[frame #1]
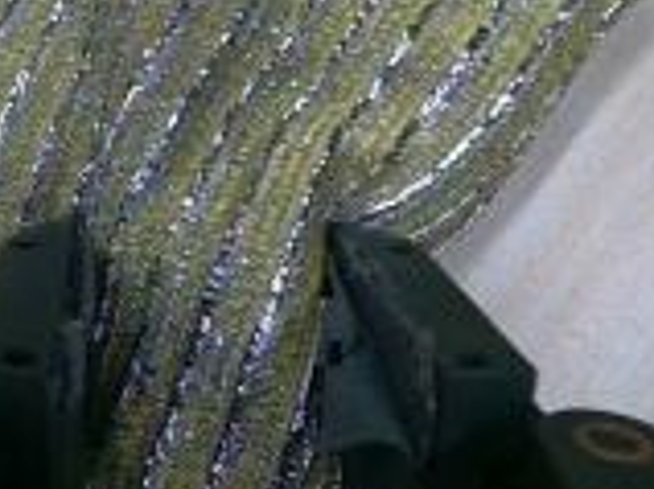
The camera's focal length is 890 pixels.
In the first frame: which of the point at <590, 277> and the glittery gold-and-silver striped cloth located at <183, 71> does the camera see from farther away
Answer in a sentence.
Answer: The point at <590, 277> sits farther back.
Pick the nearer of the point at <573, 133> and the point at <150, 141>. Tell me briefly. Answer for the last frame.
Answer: Closer: the point at <150, 141>
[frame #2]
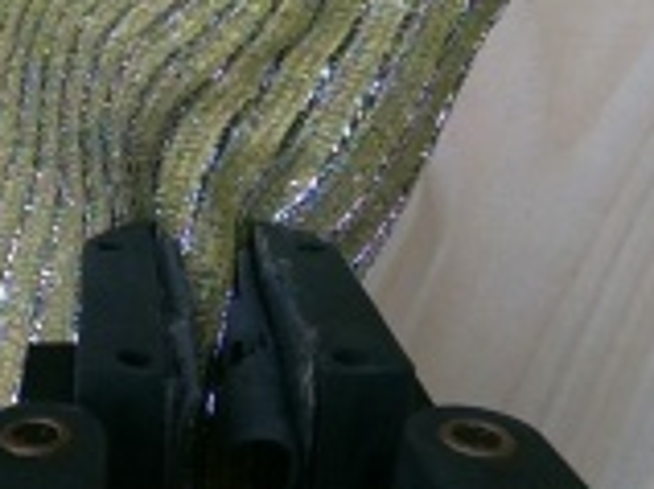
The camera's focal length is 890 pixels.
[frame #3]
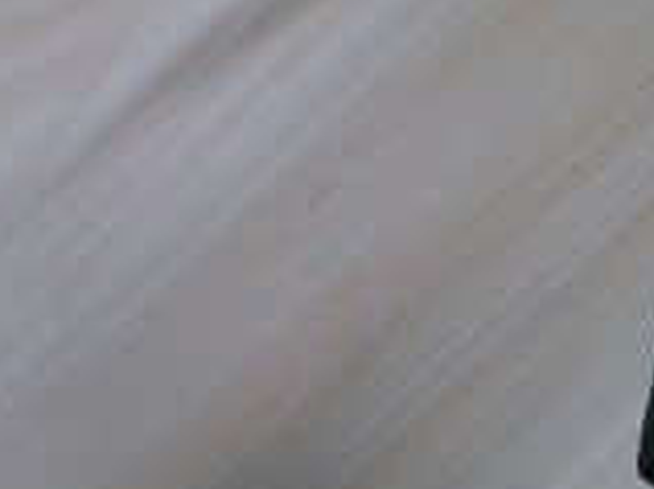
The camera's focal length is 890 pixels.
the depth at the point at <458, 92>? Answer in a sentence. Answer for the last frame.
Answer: I'd say 0.202 m.
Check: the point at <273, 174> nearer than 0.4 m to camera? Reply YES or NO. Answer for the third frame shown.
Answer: YES
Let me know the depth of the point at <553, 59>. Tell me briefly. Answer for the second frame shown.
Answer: Looks like 0.217 m.
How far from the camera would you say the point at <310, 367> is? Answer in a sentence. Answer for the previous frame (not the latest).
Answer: That's 0.078 m.
